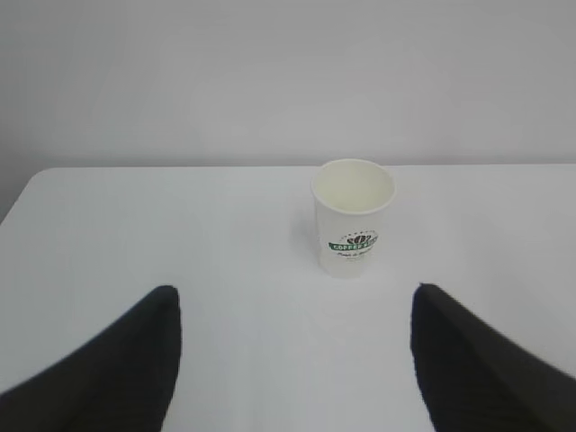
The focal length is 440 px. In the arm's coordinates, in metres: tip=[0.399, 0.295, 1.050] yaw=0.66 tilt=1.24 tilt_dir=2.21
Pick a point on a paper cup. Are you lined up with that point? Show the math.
Paper cup: at (353, 216)
Going straight down, the gripper lands: below the picture
Error right in the picture ≈ 0.069 m
Error up in the picture ≈ 0.250 m
Picture right, in the arm's axes = (cos(yaw), sin(yaw)) = (cos(0.66), sin(0.66)) = (0.790, 0.613)
Picture up, in the arm's axes = (-sin(yaw), cos(yaw)) = (-0.613, 0.790)
Move = error right * picture right + error up * picture up = 0.069 * (0.790, 0.613) + 0.250 * (-0.613, 0.790) = (-0.099, 0.240) m
Target = tip + move = (0.399, 0.295) + (-0.099, 0.240) = (0.300, 0.535) m
Distance to move = sqrt((-0.099)^2 + 0.240^2) = 0.260 m
Lined up (within 0.02 m)? 0.260 >= 0.02, so no
